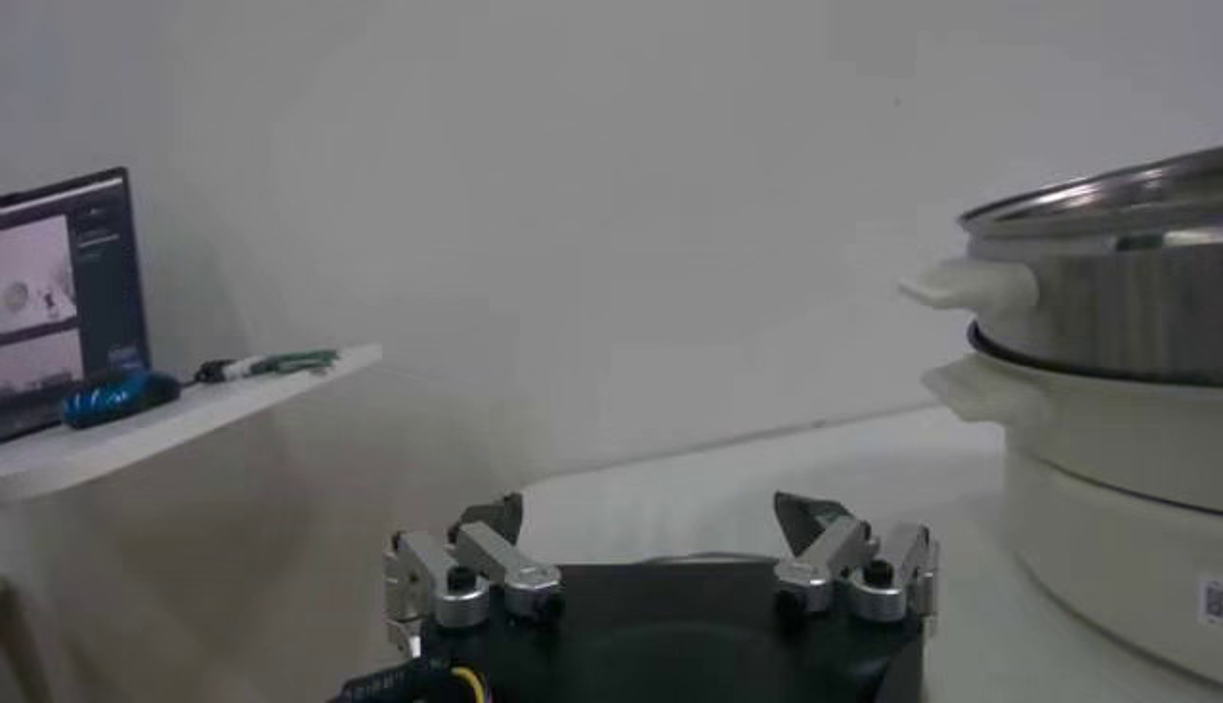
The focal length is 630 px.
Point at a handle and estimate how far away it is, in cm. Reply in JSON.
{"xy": [990, 289], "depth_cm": 30.0}
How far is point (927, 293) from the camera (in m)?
0.322
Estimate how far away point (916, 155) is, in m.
0.641
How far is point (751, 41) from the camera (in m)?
0.637
